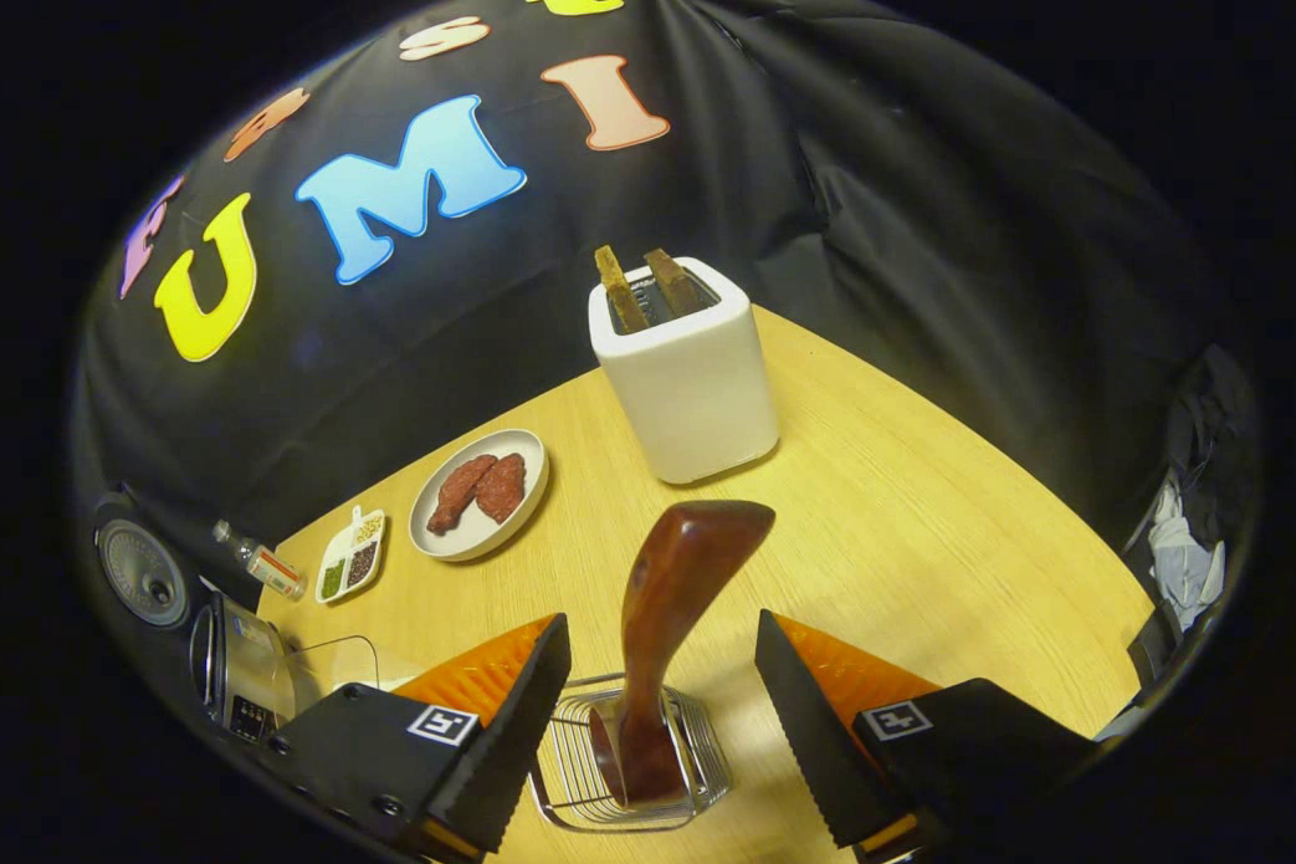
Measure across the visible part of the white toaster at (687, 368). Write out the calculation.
True size ≈ 11.4 cm
Edge pixels: (616, 392), (758, 345)
Size in the image = √((758 - 616)² + (392 - 345)²) = 150 px
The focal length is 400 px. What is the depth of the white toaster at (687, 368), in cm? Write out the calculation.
Distance = focal length × true size / size in the image = 400 × 11.4 / 150 = 30.4 cm
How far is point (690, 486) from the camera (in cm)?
37.5
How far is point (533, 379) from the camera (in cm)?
69.2
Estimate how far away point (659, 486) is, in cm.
38.9
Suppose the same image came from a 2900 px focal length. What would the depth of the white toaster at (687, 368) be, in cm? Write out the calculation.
Distance = focal length × true size / size in the image = 2900 × 11.4 / 150 = 220.4 cm
